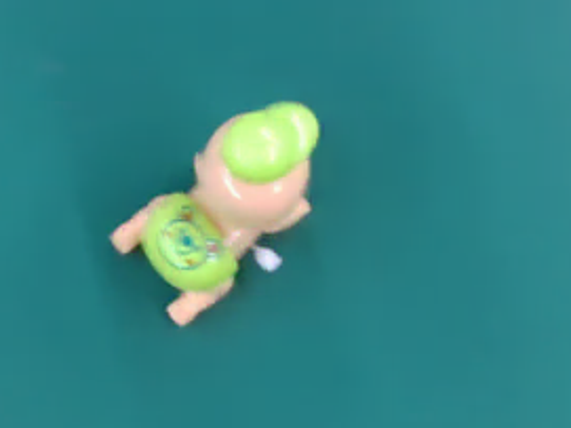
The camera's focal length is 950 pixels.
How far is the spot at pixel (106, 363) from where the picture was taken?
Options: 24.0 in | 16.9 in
16.9 in
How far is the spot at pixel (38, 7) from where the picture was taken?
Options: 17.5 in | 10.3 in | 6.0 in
17.5 in
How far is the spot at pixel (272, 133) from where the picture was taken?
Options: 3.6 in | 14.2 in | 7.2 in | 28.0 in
14.2 in
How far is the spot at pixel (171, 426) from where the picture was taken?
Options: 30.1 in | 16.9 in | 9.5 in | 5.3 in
16.9 in
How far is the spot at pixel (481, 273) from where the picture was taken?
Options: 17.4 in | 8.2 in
17.4 in
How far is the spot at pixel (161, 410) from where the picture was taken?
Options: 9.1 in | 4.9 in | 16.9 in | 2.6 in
16.9 in
